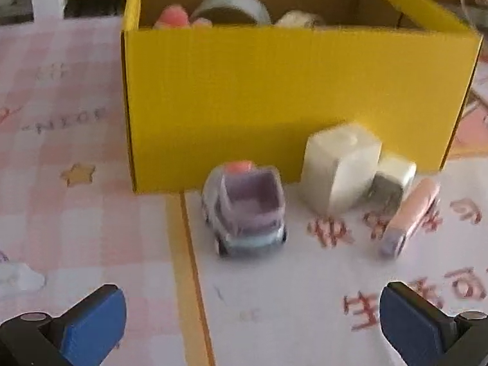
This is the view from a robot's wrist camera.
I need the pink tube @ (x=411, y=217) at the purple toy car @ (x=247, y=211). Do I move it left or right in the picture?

left

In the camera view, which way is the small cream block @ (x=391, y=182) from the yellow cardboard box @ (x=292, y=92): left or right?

right

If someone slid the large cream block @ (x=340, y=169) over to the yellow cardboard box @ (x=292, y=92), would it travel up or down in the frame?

up

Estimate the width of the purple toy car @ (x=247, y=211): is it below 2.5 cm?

nope

